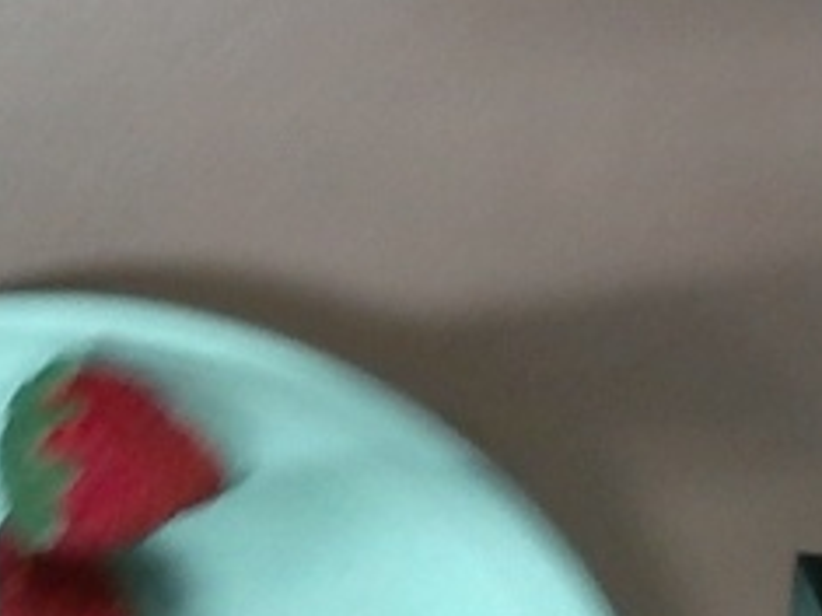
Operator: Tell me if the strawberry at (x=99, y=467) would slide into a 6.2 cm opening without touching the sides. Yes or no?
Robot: Yes
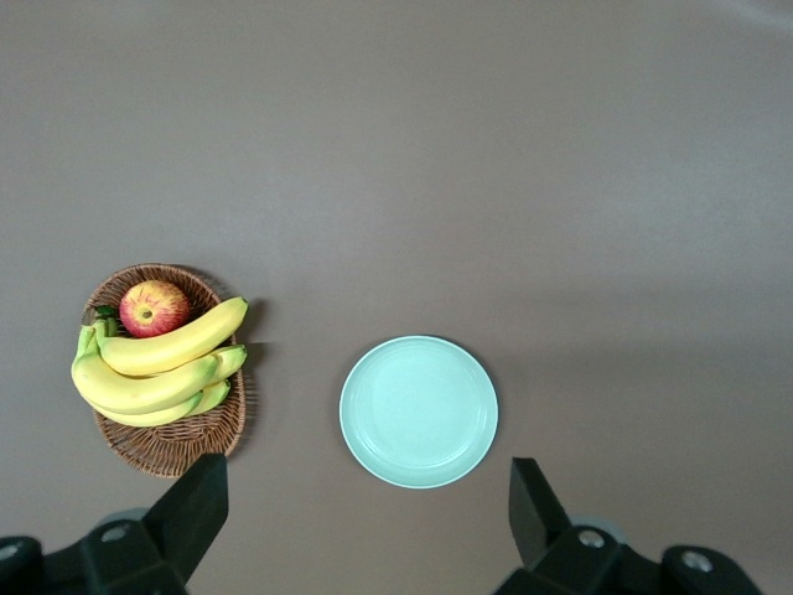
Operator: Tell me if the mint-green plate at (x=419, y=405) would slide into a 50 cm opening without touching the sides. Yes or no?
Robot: Yes
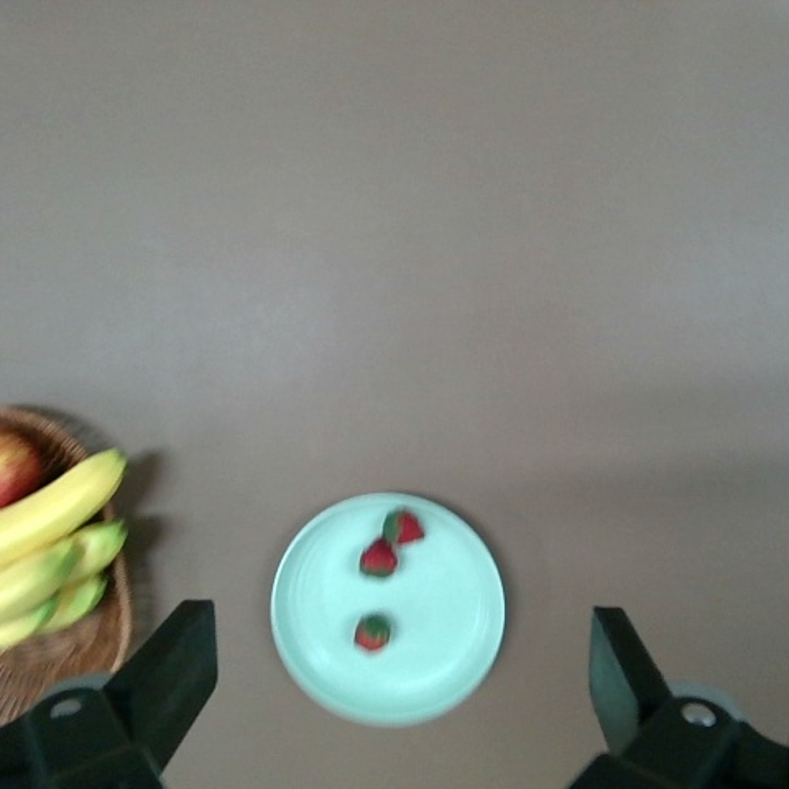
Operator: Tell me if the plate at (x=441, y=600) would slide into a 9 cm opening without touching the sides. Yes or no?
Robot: No
